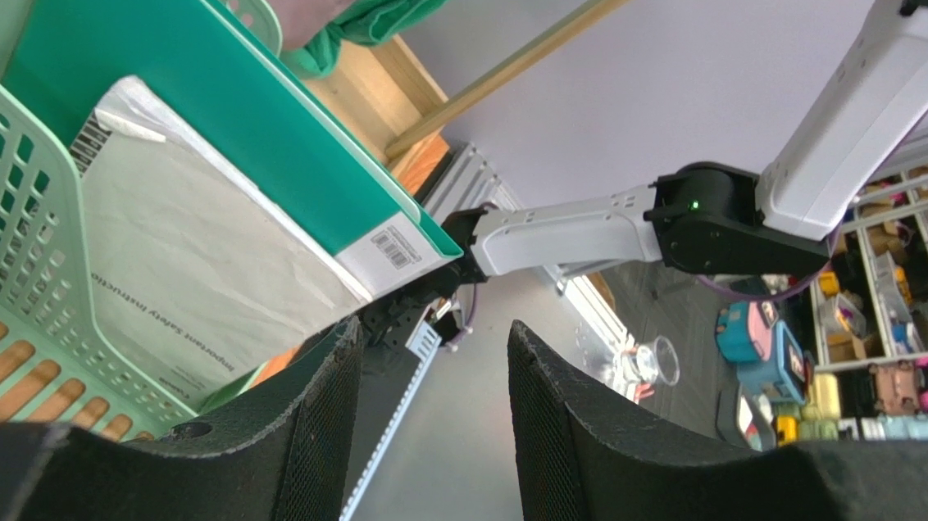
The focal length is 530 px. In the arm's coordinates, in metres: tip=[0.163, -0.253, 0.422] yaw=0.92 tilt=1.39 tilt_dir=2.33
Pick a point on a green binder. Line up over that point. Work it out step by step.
Green binder: pixel (129, 19)
Spot straight below the gripper: (102, 451)
Error right in the picture ~ -0.091 m (measured in the arm's xy plane; from this camera angle, the point appears right of the landing spot)
Error up in the picture ~ 0.174 m
Picture right, in the arm's axes = (cos(yaw), sin(yaw)) = (cos(0.92), sin(0.92)) = (0.606, 0.796)
Picture up, in the arm's axes = (-sin(yaw), cos(yaw)) = (-0.796, 0.606)
Move = error right * picture right + error up * picture up = -0.091 * (0.606, 0.796) + 0.174 * (-0.796, 0.606) = (-0.194, 0.033) m
Goal = tip + move = (0.163, -0.253) + (-0.194, 0.033) = (-0.031, -0.220) m
Distance to move = sqrt((-0.194)**2 + 0.033**2) = 0.197 m
Lined up before moving (within 0.02 m)? 0.197 >= 0.02, so no
